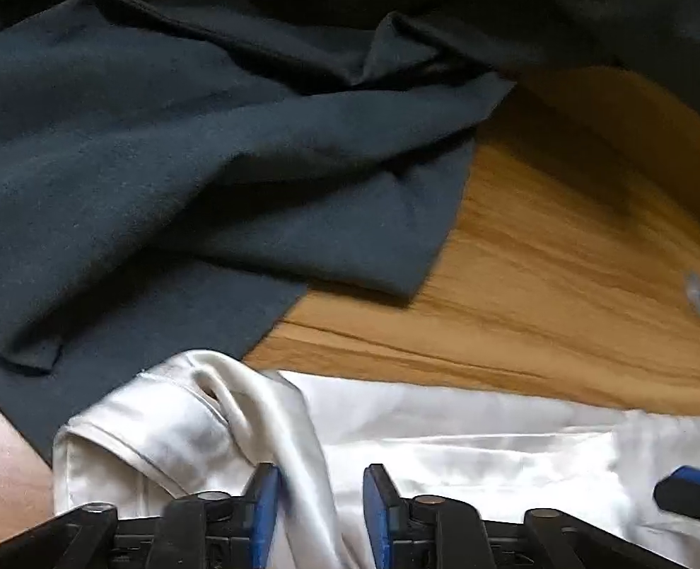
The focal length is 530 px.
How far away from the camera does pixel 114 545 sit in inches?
3.06

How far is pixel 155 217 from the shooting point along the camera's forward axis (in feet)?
0.56

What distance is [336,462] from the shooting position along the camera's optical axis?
19.7 centimetres

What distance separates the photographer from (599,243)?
0.41 metres

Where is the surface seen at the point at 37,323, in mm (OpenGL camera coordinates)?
(-104, -11, -153)

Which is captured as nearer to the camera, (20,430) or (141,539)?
(141,539)

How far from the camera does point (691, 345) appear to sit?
446mm

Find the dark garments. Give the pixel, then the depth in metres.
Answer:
(160, 158), 0.173 metres

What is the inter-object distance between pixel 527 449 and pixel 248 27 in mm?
261

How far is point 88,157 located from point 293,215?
9.4 cm

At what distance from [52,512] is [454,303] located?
21.7 centimetres

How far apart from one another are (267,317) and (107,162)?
9.1cm

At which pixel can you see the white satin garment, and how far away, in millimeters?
(471, 441), 238 millimeters

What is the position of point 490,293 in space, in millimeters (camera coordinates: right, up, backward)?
(82, -4, -303)

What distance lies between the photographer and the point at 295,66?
24.3 cm

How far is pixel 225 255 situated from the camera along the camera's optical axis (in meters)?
0.21

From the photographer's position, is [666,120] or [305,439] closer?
[305,439]

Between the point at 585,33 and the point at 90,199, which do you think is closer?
the point at 90,199

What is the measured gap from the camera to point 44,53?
18.3 centimetres
